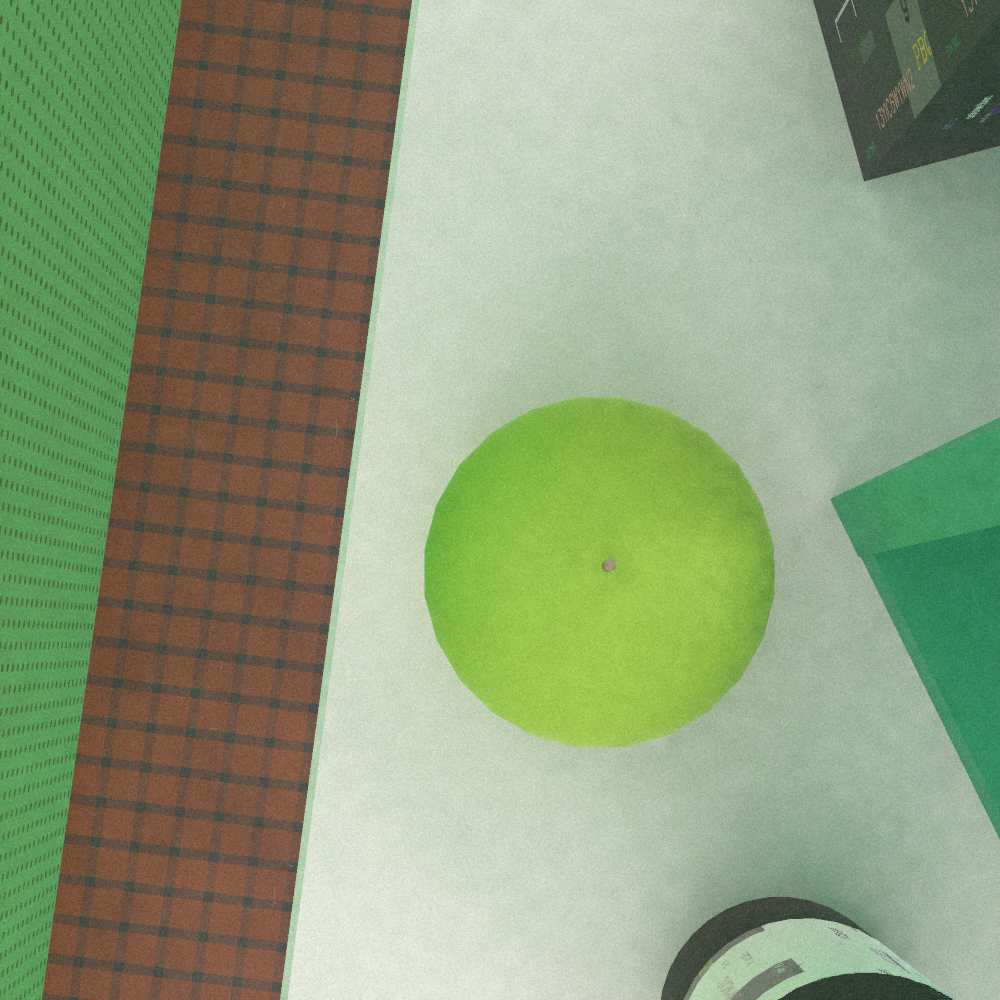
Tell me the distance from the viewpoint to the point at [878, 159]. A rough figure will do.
0.49 m.
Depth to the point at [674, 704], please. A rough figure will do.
0.45 m.
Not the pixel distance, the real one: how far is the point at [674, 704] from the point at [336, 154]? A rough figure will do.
0.91 m.
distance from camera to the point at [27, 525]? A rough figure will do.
1.07 m.
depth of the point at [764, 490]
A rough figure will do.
0.51 m.
